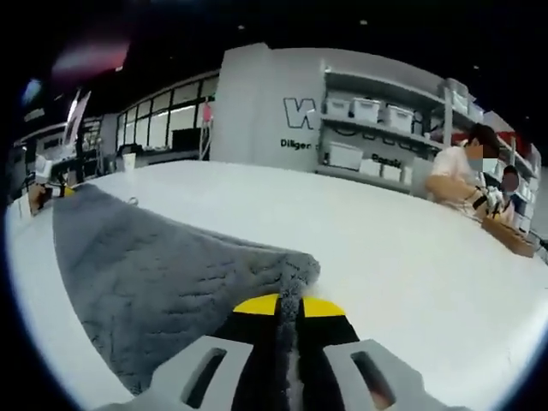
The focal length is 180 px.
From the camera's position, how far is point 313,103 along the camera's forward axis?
2.211 m

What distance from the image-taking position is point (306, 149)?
245.2 cm

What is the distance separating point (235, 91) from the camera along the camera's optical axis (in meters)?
2.338

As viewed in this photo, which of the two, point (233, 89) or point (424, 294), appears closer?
point (424, 294)

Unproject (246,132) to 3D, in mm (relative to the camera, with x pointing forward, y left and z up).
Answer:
(2558, 594, 1243)

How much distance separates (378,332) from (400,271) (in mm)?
102

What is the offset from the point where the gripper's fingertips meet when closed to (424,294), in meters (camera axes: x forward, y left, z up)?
(0.005, -0.134, -0.029)

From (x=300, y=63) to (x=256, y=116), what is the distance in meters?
1.101

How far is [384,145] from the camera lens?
6.926 feet

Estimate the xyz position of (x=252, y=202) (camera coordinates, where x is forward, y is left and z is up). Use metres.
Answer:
(0.345, 0.063, 0.020)

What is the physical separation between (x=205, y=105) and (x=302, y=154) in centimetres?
171.6

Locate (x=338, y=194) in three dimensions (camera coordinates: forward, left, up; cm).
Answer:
(49.4, -15.1, 5.1)

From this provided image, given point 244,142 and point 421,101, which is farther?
point 244,142

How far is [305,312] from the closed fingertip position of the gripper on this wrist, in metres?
0.040

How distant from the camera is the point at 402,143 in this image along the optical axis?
6.620 feet

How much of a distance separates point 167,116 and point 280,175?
4800 millimetres

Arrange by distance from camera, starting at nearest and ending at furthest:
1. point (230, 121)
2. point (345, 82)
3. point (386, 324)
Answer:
point (386, 324)
point (345, 82)
point (230, 121)

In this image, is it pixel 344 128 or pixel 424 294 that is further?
pixel 344 128

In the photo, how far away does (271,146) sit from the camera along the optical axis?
8.444 feet

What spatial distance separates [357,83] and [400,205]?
1.988 meters

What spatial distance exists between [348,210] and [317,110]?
2.375 meters

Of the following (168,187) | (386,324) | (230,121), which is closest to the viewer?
(386,324)

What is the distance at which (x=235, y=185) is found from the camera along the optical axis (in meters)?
0.462

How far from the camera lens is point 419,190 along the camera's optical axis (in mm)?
981

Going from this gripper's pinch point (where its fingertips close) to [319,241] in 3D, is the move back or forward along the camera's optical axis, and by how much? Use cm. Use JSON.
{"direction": "forward", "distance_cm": 9.9}

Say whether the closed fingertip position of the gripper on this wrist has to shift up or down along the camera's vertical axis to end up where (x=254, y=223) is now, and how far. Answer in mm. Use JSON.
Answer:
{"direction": "up", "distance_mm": 40}

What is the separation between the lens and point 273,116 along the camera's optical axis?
7.932 ft
